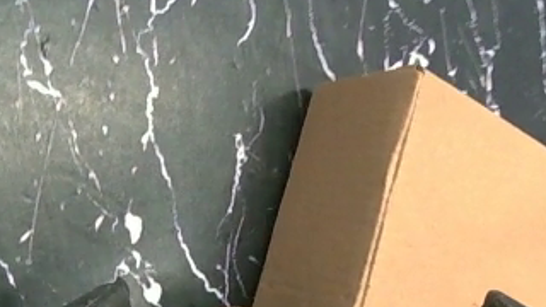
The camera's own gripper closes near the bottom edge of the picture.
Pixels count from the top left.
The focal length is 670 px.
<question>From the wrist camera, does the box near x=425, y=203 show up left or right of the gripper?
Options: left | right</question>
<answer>right</answer>
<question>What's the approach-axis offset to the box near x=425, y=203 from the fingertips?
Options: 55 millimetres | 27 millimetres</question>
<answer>55 millimetres</answer>
